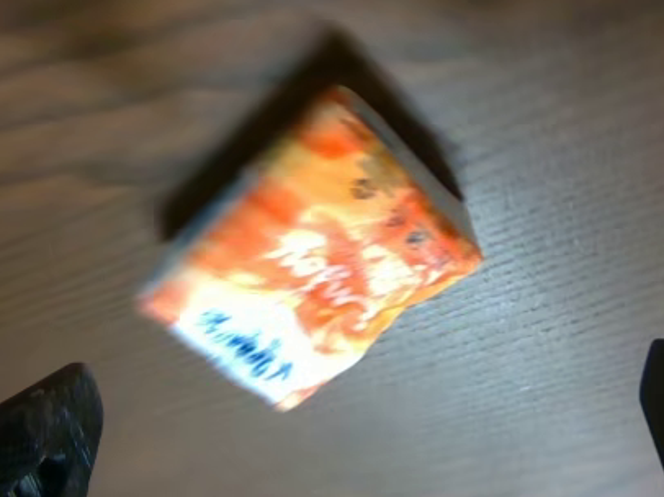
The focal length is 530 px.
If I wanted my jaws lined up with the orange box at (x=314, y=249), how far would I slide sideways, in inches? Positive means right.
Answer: -0.4
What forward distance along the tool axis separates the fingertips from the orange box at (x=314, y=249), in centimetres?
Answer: 3.5
